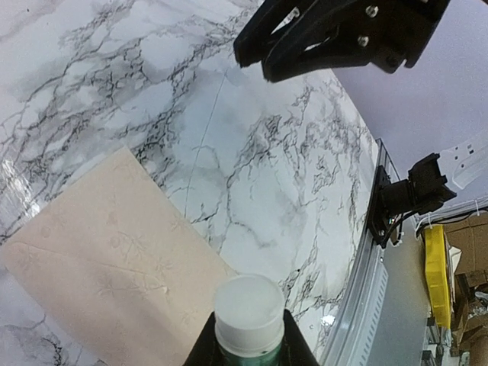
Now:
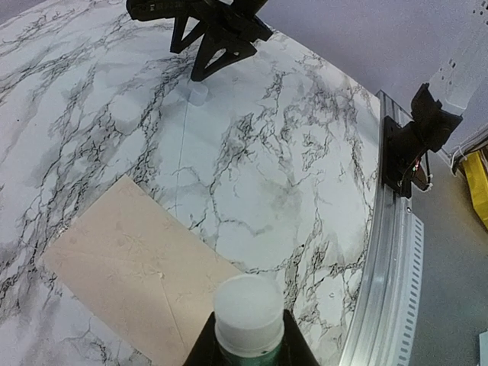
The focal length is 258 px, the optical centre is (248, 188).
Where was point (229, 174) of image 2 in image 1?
[249, 171]
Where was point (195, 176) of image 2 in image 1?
[216, 161]
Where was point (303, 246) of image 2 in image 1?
[298, 271]
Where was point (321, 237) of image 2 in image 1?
[314, 266]
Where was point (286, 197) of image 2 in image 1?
[294, 214]
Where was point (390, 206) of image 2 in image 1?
[367, 251]
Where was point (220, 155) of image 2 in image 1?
[245, 148]
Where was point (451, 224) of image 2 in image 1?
[406, 282]
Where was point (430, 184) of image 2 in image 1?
[399, 241]
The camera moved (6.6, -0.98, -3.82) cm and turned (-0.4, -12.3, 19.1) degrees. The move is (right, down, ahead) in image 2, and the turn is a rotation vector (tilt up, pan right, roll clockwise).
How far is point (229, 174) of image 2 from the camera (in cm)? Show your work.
Match in image 1: (249, 171)
Lens distortion: small
With the camera's turn undone = (249, 171) rotated by (0.4, 12.3, -19.1) degrees = (298, 160)
Shift in x = 298 - 229 = 69 px
Pixels from centre = 298 - 248 = 50 px
Depth = (focal length · move right - pixels from centre · move ahead) / shift = (258 · 6.6 - 50 · (-3.82)) / 69 = (1702.8 - (-191)) / 69 = 1893.8 / 69 = 27.4 cm
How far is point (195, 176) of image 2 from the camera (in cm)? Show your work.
Match in image 1: (216, 161)
Lens distortion: small
With the camera's turn undone = (216, 161) rotated by (0.4, 12.3, -19.1) degrees = (263, 162)
Shift in x = 263 - 195 = 68 px
Pixels from centre = 263 - 248 = 15 px
Depth = (focal length · move right - pixels from centre · move ahead) / shift = (258 · 6.6 - 15 · (-3.82)) / 68 = (1702.8 - (-57.3)) / 68 = 1760.1 / 68 = 25.9 cm
